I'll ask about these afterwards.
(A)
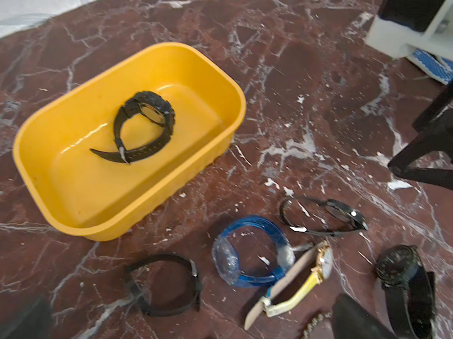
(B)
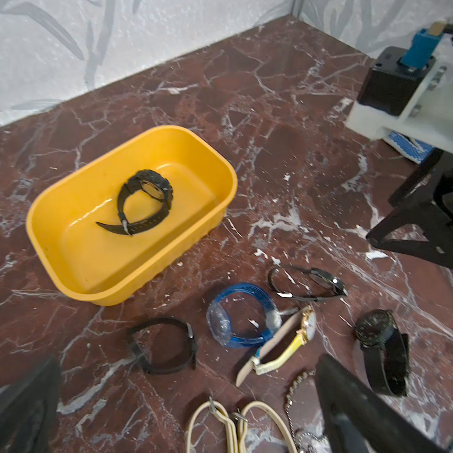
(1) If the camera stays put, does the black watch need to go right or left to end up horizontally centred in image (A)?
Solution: left
